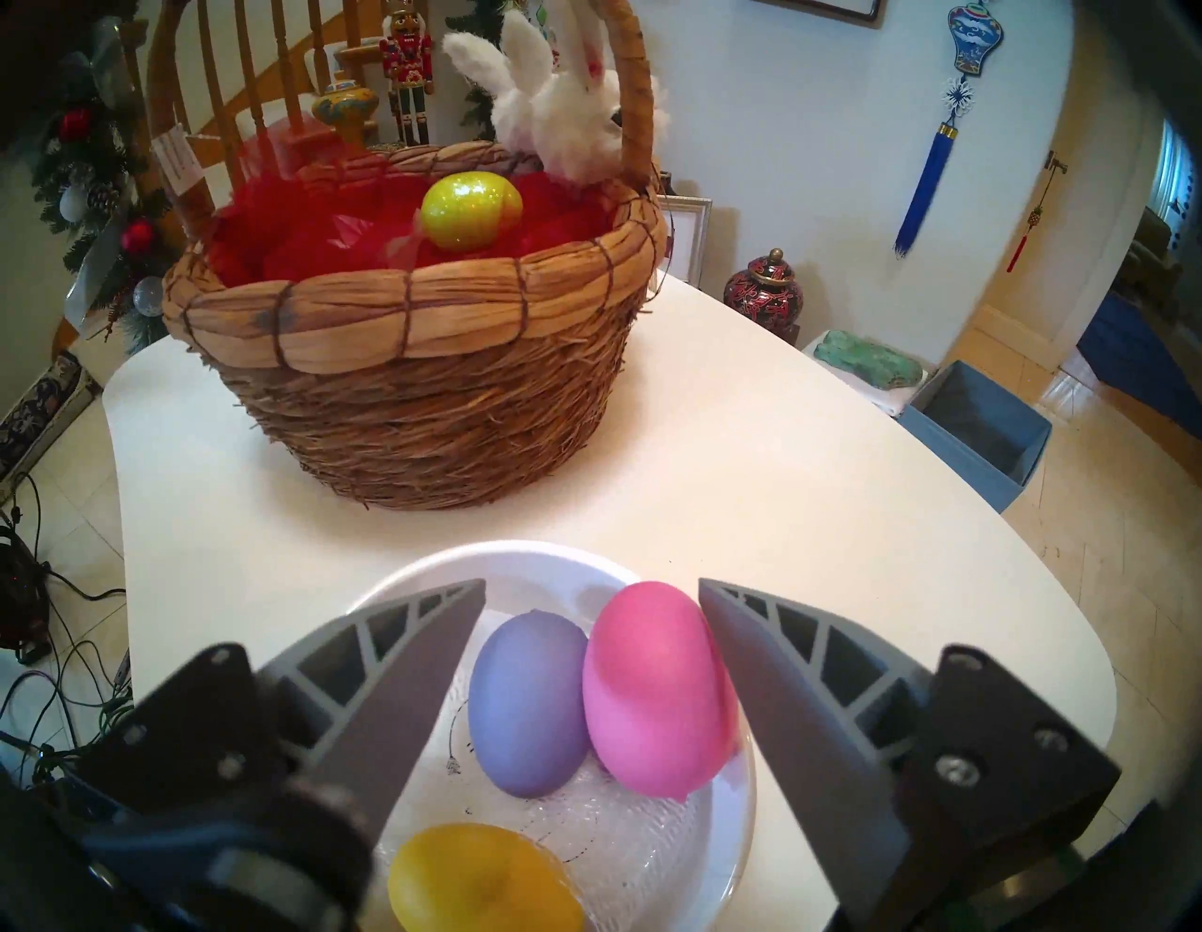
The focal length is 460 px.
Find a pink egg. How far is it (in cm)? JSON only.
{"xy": [661, 707], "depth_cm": 10.3}
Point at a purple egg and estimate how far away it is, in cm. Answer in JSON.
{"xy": [527, 723], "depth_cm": 12.2}
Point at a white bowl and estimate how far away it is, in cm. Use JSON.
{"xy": [527, 574], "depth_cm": 16.3}
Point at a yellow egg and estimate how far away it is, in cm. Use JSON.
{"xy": [457, 878], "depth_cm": 9.5}
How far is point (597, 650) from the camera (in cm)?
11.7
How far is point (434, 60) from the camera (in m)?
0.87
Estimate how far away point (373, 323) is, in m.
0.13
